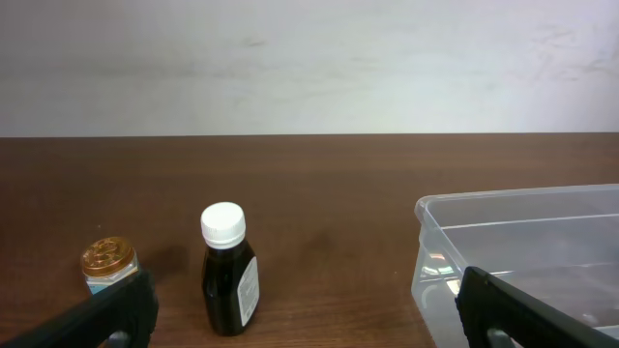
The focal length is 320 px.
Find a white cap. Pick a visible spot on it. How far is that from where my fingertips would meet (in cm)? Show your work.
Where the fingertips would meet: pixel (306, 285), depth ≈ 9.5 cm
White cap: pixel (223, 225), depth ≈ 21.1 cm
Forward = object depth - fingertip depth = 21.1 - 9.5 = 11.6 cm
Right of the fingertips ≈ -5.7 cm
Down from the fingertips ≈ 0.0 cm
Straight-line distance = √(forward² + right² + down²) = √(11.6² + (-5.7)² + 0.0²) = 12.9 cm
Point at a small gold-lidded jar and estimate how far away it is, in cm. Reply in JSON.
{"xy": [106, 263], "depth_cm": 25.5}
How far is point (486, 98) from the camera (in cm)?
61.8
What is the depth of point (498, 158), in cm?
55.9
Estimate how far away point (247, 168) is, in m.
0.51
